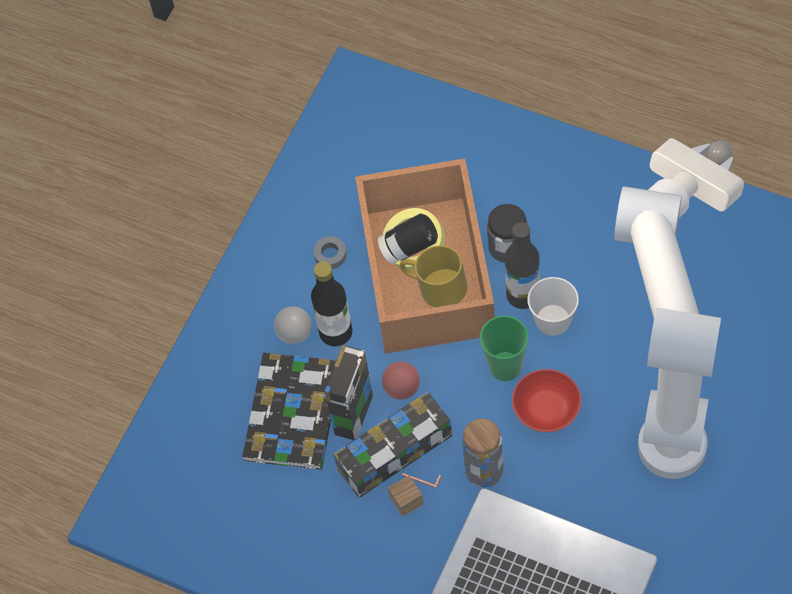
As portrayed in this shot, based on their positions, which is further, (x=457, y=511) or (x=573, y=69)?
(x=573, y=69)

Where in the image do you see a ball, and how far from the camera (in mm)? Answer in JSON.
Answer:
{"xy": [720, 151], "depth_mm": 3385}

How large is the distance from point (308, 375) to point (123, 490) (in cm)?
37.8

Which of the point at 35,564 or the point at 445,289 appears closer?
the point at 445,289

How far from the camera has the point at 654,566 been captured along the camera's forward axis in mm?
3350

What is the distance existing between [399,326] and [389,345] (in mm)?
70

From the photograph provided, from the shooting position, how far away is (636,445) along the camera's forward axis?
3462 millimetres

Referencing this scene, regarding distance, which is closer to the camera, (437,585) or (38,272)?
(437,585)

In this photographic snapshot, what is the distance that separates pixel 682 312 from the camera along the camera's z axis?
2996 millimetres

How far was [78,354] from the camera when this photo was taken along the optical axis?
4356 millimetres

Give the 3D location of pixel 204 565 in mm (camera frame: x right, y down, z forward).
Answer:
(-324, 455, 3414)

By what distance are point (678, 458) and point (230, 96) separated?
5.498 feet

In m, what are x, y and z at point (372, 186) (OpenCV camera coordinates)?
(-0.042, -0.200, 3.631)

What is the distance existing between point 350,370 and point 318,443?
0.186 m

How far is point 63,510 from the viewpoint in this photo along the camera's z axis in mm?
4186

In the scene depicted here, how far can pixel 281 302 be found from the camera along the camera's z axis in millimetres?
3643

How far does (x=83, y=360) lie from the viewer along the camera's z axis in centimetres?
434.9

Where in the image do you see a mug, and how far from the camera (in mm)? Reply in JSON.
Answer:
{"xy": [438, 275], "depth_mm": 3605}

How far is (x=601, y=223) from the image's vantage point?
3.673 meters
